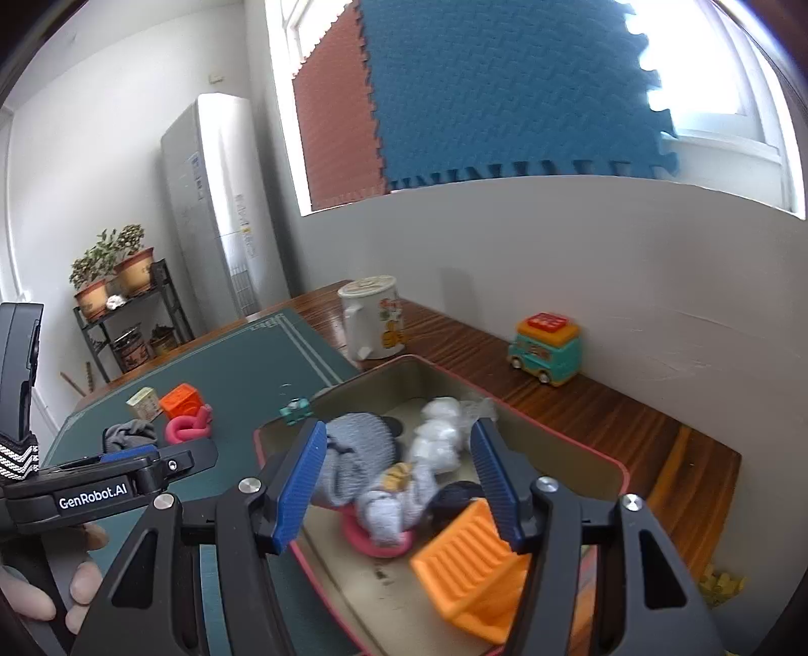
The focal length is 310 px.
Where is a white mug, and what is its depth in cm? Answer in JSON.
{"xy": [371, 304], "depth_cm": 41.2}
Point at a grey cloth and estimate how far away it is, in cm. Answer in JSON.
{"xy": [360, 452], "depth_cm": 19.0}
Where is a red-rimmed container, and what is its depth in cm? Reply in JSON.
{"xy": [377, 600], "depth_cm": 15.1}
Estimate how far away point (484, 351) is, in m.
0.414
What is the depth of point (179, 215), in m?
1.213
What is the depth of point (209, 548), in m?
0.195
